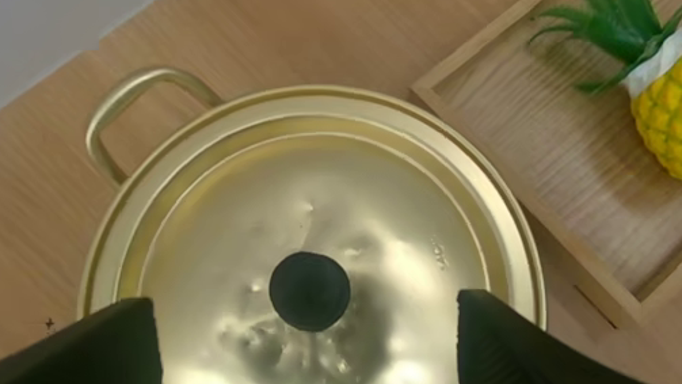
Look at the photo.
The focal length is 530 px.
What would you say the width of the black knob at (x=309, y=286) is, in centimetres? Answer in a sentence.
The width across the black knob at (x=309, y=286) works out to 2.7 centimetres.

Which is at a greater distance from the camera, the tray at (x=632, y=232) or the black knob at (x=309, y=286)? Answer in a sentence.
Of the two, the tray at (x=632, y=232) and the black knob at (x=309, y=286), the farther is the tray.

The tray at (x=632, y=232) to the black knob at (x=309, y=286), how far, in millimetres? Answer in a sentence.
The distance of the tray at (x=632, y=232) from the black knob at (x=309, y=286) is about 184 millimetres.

